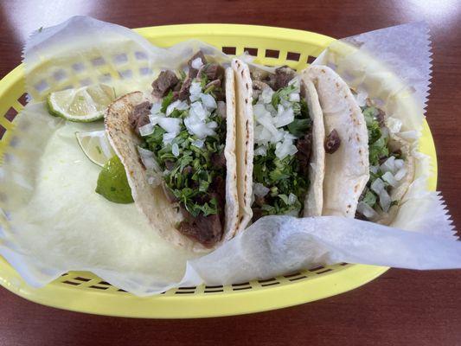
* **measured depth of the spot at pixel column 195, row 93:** 0.342 metres
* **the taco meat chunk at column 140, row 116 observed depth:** 0.361 metres
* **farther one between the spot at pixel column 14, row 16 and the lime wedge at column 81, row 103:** the spot at pixel column 14, row 16
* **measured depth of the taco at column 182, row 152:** 0.335 metres
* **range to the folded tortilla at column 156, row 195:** 0.351 metres
